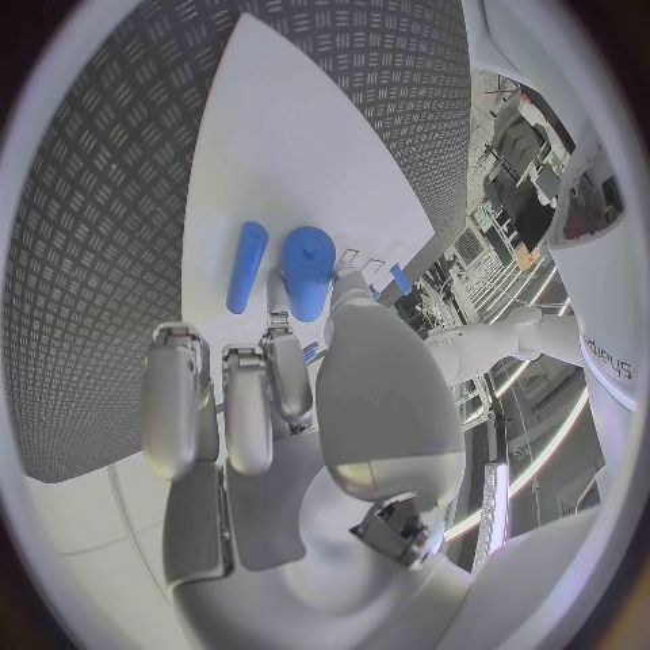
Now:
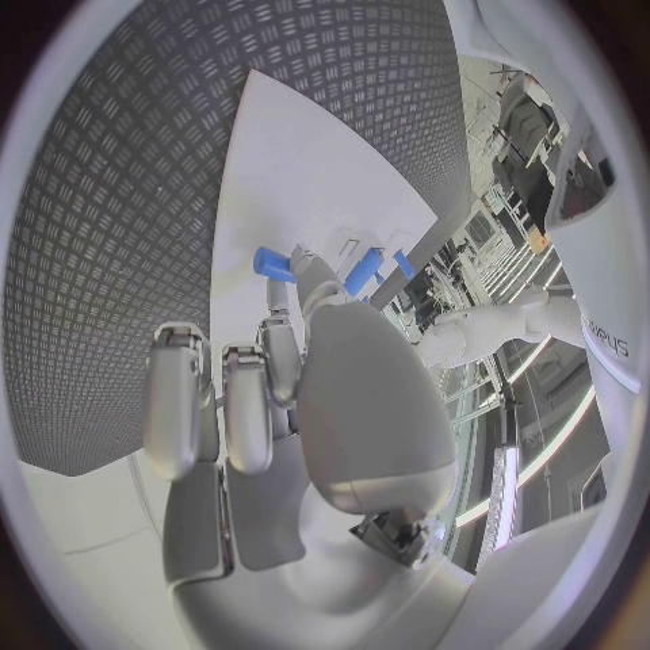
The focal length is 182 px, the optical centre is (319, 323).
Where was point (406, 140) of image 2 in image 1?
[416, 141]
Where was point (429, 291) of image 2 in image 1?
[418, 306]
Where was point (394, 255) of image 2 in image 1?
[391, 268]
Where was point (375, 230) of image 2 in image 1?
[375, 241]
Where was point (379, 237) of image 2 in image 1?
[378, 248]
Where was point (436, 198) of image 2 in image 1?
[436, 210]
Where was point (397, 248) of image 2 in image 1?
[394, 261]
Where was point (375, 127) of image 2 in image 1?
[386, 120]
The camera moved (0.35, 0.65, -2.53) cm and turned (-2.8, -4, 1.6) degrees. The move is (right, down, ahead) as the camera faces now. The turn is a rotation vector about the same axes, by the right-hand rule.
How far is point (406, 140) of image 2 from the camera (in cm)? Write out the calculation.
In image 1: (416, 141)
Lens distortion: too large to triangulate
Depth by eye: about 12.1 cm
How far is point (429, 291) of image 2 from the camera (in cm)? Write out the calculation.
In image 1: (418, 306)
Lens distortion: too large to triangulate
Depth by eye: about 156.5 cm
